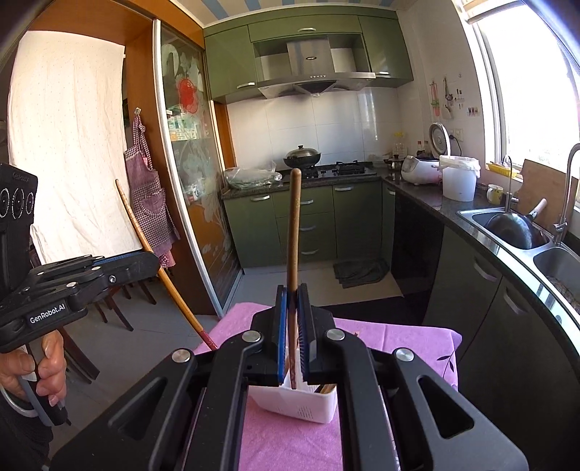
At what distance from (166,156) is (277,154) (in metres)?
1.219

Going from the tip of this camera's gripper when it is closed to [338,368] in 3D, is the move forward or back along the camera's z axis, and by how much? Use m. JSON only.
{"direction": "back", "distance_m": 0.062}

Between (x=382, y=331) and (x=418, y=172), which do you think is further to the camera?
(x=418, y=172)

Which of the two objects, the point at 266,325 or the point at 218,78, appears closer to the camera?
the point at 266,325

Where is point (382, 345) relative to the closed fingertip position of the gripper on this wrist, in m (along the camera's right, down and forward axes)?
(0.202, 0.192, 0.284)

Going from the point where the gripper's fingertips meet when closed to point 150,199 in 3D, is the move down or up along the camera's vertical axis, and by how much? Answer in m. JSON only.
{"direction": "up", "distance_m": 0.268}

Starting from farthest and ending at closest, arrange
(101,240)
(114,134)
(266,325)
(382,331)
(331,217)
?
(331,217)
(114,134)
(101,240)
(382,331)
(266,325)

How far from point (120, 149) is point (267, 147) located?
1368mm

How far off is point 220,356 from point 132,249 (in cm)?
135.8

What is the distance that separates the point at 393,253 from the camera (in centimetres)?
152.9

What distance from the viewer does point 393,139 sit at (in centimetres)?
188.6

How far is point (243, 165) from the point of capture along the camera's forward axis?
2115 mm

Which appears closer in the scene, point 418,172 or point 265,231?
point 418,172

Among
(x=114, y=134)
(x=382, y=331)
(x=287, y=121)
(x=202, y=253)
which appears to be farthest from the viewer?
(x=287, y=121)

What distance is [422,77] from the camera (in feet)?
4.002

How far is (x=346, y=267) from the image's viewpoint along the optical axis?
1.902 m

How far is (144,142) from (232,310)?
1.125 metres

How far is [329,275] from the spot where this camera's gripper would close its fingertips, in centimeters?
178.8

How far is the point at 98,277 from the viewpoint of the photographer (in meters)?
0.098

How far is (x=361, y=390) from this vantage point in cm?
5.3

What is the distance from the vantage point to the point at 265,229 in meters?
1.824

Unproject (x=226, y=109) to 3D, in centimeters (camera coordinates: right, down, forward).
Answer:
(-60.4, -126.4, 186.6)

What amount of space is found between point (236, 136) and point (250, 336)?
2.238 meters

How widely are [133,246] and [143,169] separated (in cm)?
45.5

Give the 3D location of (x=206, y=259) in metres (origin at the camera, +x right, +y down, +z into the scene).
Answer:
(-0.544, 0.135, 1.426)

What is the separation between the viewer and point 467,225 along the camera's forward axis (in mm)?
651

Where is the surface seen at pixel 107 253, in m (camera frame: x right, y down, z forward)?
(-0.923, 0.074, 0.868)
